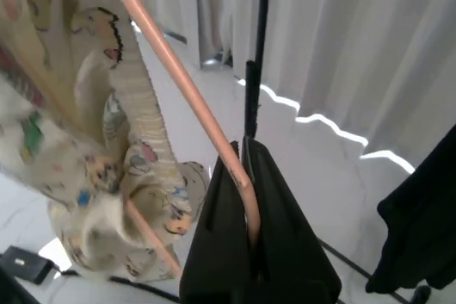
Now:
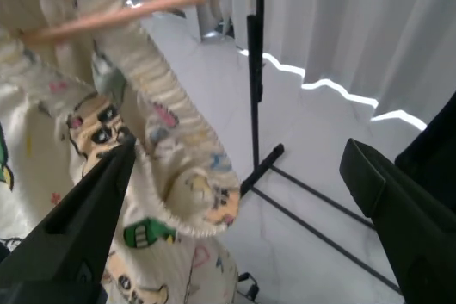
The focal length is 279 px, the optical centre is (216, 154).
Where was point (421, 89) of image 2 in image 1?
[408, 133]
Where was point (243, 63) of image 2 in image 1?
[240, 94]
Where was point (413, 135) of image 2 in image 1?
[399, 178]
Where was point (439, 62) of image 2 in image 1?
[425, 109]
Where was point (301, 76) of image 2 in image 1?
[296, 109]
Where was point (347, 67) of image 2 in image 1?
[340, 105]
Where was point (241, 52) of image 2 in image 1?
[238, 81]
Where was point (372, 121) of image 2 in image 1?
[361, 160]
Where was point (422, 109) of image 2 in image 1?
[409, 151]
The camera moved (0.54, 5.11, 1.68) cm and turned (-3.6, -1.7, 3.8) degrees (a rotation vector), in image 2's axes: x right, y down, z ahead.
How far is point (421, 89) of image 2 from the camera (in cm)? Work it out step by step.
Same point in image 1: (408, 133)
Lens distortion: small
With the camera's turn undone = (408, 133) rotated by (3.6, 1.7, -3.8) degrees = (420, 101)
Parallax in y = 101 - 89 = 12 px
Pixels from centre = 101 - 154 = -53 px
Depth = (focal length · move down - pixels from centre · move ahead) / parallax = (279 · 5.11 - (-53) · 1.68) / 12 = (1425.69 - (-89.04)) / 12 = 1514.73 / 12 = 126.2 cm
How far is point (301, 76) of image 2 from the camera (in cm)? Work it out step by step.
Same point in image 1: (296, 109)
Lens distortion: small
With the camera's turn undone = (296, 109) rotated by (3.6, 1.7, -3.8) degrees = (302, 85)
Parallax in y = 85 - 76 = 9 px, too small to triangulate
Depth ≈ 162.7 cm
